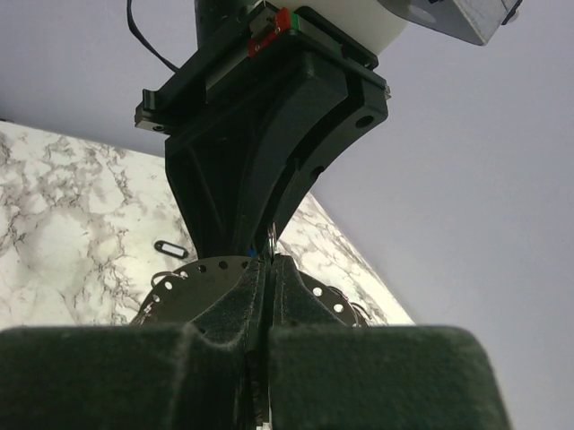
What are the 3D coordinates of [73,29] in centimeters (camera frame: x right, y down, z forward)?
(-35.7, -31.2, 57.4)

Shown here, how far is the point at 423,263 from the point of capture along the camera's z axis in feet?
2.210

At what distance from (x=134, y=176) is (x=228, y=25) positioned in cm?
54.4

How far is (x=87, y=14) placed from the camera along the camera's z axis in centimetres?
57.0

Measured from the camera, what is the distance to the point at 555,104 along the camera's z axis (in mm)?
522

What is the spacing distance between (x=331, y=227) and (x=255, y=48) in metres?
0.722

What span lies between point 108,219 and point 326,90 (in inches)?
18.17

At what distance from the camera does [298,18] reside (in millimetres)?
114

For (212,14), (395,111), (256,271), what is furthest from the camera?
(395,111)

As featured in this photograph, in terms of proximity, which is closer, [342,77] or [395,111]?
[342,77]

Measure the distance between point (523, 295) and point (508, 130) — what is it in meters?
0.266

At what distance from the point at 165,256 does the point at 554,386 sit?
0.576 m

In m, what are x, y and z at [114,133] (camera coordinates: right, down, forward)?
(-0.352, -0.170, 0.700)

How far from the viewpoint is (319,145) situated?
0.488 ft

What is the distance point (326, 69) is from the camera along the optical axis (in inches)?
4.73

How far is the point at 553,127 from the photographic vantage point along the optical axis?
521mm

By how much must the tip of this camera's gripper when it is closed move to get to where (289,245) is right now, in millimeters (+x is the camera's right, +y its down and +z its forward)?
(5, 33, 524)

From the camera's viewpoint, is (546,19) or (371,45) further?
(546,19)

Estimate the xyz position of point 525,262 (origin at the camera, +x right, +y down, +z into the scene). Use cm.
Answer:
(36.2, 7.0, 53.4)

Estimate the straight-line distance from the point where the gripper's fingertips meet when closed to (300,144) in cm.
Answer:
5.3

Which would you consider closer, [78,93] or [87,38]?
[87,38]

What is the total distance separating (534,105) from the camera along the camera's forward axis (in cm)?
54.3

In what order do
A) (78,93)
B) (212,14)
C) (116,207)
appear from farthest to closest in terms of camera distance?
(78,93) → (116,207) → (212,14)

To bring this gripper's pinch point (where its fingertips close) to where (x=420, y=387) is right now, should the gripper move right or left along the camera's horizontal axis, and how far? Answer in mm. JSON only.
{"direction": "right", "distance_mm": 17}

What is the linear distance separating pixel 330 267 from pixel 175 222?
11.82 inches

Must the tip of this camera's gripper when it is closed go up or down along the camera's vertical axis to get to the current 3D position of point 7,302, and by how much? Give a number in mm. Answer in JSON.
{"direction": "down", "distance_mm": 63}

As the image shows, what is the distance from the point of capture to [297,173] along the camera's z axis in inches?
6.14
